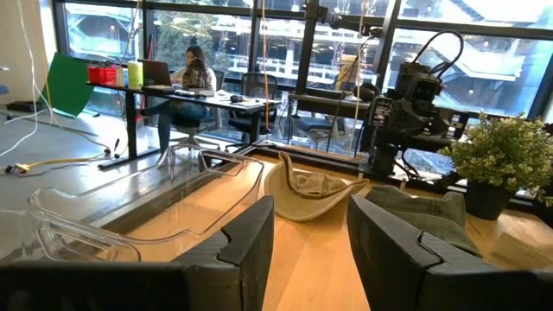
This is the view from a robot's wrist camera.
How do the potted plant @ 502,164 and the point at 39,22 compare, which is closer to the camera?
the potted plant @ 502,164
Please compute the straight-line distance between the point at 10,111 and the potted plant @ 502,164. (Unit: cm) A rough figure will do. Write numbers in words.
five hundred thirty-one centimetres
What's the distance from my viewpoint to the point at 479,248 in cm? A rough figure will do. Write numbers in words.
forty-eight centimetres
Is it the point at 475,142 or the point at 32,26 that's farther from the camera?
the point at 32,26
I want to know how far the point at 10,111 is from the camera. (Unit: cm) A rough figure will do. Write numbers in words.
three hundred eighty-one centimetres
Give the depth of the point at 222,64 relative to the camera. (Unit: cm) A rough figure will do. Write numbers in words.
three hundred fifty-three centimetres
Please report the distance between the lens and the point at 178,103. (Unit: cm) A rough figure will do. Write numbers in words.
two hundred eighty-five centimetres
